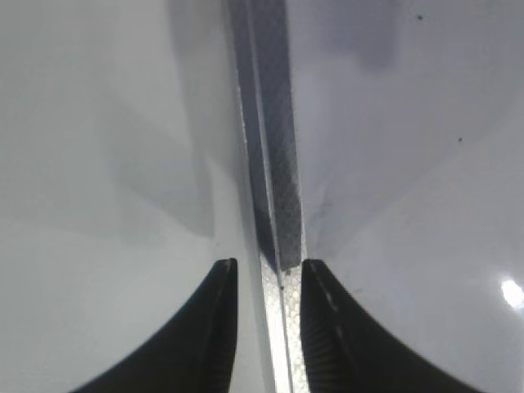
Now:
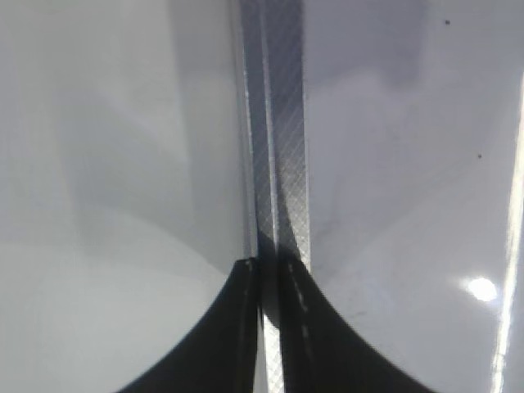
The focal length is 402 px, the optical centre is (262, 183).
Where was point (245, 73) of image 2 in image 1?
[237, 71]
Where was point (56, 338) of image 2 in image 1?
[80, 315]
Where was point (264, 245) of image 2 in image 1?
[262, 226]
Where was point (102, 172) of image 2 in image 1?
[118, 164]
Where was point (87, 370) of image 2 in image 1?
[107, 345]
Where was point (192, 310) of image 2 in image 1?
hidden
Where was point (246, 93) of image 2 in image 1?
[238, 89]
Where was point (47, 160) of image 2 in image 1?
[71, 154]
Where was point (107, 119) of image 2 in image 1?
[122, 117]
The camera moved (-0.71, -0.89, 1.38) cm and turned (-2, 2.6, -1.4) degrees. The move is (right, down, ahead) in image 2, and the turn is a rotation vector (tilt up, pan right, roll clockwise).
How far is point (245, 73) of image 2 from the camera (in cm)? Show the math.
Same point in image 1: (237, 71)
Lens distortion: small
Corrected for the turn = (237, 71) rotated by (2, -2.6, 1.4) degrees = (221, 54)
Parallax in x = 221 - 245 = -24 px
Pixels from centre = 221 - 262 = -41 px
Depth = (focal length * move right - pixels from centre * move ahead) / parallax = (402 * (-0.71) - (-41) * 1.38) / (-24) = (-285.42 - (-56.58)) / (-24) = -228.84 / (-24) = 9.5 cm
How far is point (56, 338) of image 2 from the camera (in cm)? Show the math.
Same point in image 1: (80, 315)
Lens distortion: small
Corrected for the turn = (80, 315) rotated by (2, -2.6, 1.4) degrees = (57, 298)
Parallax in y = 298 - 338 = -40 px
Pixels from centre = 298 - 183 = 115 px
Depth = (focal length * move down - pixels from centre * move ahead) / parallax = (402 * (-0.89) - 115 * 1.38) / (-40) = (-357.78 - 158.7) / (-40) = -516.48 / (-40) = 12.9 cm
